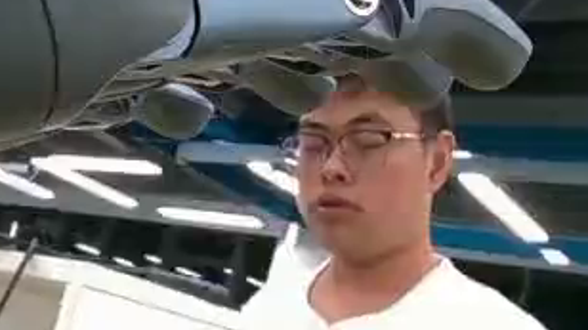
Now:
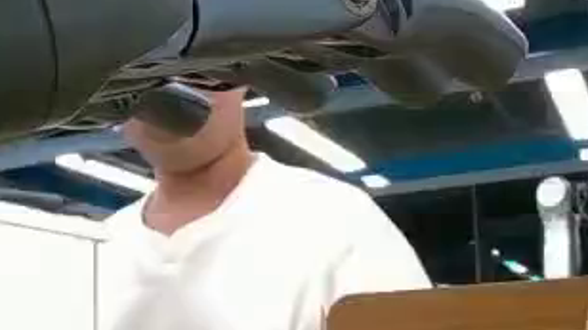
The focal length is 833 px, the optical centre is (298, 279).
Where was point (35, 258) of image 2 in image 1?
out of view
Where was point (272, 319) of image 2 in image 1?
out of view
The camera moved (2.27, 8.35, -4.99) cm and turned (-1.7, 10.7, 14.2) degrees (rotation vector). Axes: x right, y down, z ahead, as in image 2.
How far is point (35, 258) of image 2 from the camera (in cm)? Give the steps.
Match in image 1: out of view, so can't triangulate
Depth ≈ 65.8 cm
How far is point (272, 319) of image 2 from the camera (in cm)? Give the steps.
Match in image 1: out of view, so can't triangulate
Depth ≈ 86.8 cm
